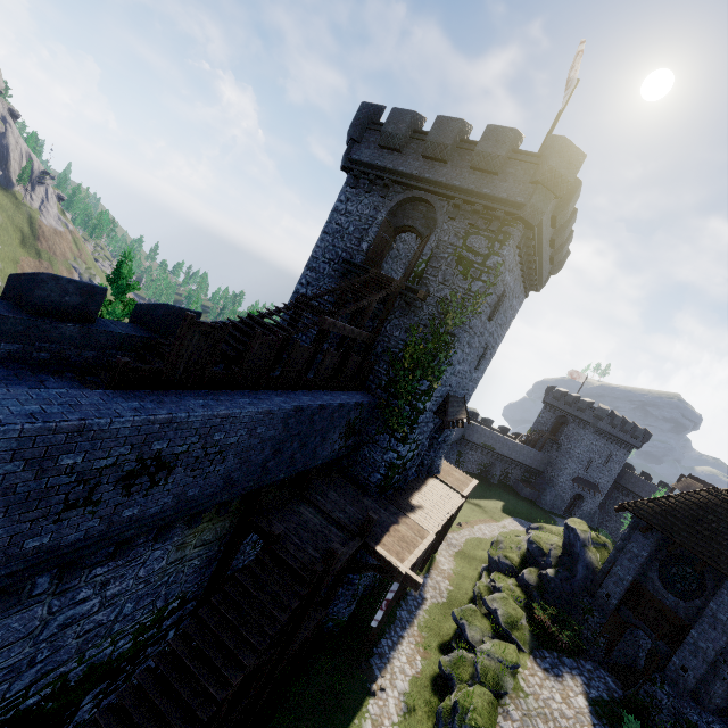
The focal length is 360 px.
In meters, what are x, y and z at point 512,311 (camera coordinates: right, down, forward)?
(9.19, -3.28, 22.55)

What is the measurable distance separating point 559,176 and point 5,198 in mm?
112002

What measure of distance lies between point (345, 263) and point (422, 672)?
19.6m

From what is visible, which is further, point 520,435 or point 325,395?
point 520,435

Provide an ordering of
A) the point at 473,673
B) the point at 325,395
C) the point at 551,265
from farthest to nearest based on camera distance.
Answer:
1. the point at 551,265
2. the point at 473,673
3. the point at 325,395

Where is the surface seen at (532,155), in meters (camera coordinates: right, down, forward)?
(7.07, -8.74, 15.23)

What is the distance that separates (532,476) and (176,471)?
60.1m

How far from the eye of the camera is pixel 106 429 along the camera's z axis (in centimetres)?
573

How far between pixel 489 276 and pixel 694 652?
18.5m

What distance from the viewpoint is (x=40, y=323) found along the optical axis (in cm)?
784

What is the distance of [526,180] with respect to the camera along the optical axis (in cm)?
1520

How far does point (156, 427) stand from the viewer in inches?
259

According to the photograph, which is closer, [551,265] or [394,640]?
[394,640]

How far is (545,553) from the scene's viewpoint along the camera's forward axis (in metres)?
22.9

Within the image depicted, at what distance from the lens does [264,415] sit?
9.47m

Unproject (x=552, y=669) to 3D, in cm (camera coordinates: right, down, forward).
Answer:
(878, 1425, 1698)

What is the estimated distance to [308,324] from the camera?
1226 centimetres

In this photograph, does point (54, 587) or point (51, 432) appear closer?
point (51, 432)

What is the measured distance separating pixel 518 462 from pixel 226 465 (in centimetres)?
5477

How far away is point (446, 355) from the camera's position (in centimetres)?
1636

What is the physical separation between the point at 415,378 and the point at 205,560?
10596 millimetres

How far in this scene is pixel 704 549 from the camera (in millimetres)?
16719

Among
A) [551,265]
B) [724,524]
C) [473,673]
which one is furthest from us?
[551,265]
